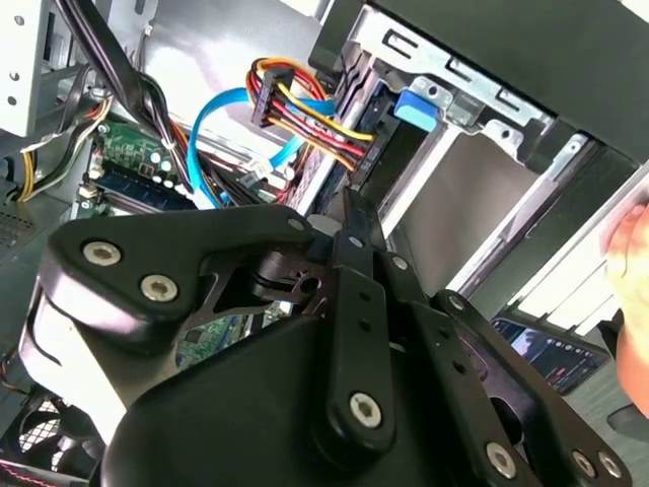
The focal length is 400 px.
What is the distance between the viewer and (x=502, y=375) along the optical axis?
4.01 inches

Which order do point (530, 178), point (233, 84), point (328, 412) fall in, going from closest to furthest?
point (328, 412)
point (530, 178)
point (233, 84)

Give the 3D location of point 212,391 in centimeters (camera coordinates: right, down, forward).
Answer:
(-1.8, 2.4, 6.4)

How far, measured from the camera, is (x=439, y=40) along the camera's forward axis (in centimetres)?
13.1

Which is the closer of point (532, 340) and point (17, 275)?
point (17, 275)

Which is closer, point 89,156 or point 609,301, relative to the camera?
point 89,156

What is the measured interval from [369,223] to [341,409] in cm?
8.6

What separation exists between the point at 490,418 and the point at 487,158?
197 millimetres

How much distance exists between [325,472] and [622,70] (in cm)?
15.7

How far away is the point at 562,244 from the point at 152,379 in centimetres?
16.7

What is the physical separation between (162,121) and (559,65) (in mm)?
207

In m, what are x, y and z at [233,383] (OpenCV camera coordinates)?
(-0.015, 0.024, 0.067)

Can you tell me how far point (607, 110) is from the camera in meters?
0.14

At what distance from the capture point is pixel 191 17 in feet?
0.91

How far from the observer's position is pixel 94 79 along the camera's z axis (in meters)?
0.26

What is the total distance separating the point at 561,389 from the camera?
0.47m

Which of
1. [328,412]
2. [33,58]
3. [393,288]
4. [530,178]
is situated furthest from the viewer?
[530,178]

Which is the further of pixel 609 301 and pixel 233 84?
pixel 609 301

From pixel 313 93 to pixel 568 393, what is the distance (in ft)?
1.55

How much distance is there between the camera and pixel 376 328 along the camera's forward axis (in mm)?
85

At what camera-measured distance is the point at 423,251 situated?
27.8 centimetres

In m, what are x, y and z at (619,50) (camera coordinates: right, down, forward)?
(0.098, -0.064, 0.132)

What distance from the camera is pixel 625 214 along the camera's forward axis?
356 millimetres
